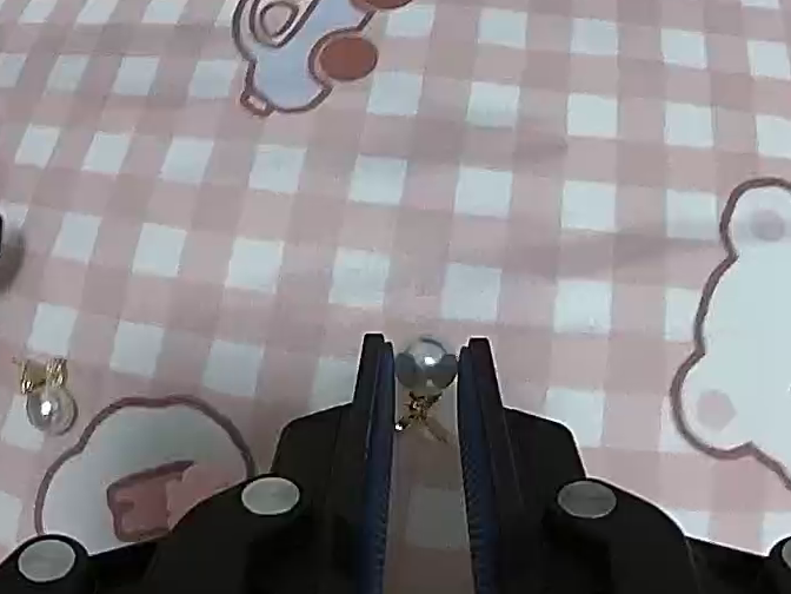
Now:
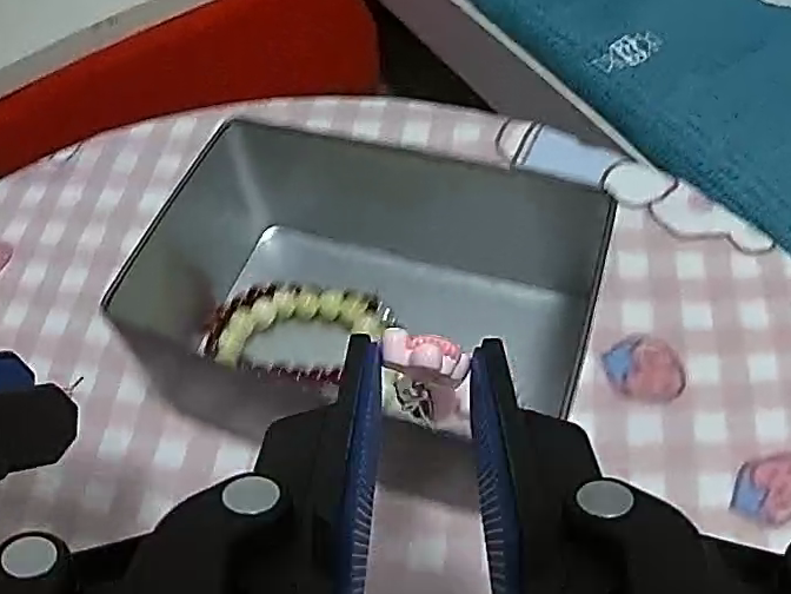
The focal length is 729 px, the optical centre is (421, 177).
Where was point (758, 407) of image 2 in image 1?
out of view
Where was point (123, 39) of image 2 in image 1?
out of view
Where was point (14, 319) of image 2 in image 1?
out of view
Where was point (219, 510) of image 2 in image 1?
on the gripper
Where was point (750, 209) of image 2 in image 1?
out of view
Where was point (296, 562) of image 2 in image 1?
on the gripper
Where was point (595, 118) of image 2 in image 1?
out of view
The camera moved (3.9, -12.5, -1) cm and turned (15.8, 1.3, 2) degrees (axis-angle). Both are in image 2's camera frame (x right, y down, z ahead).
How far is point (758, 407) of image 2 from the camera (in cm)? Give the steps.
In image 1: out of view, so can't triangulate
Depth by eye ≈ 23.6 cm
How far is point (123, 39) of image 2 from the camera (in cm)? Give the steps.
In image 1: out of view, so can't triangulate
Depth by eye ≈ 104.9 cm
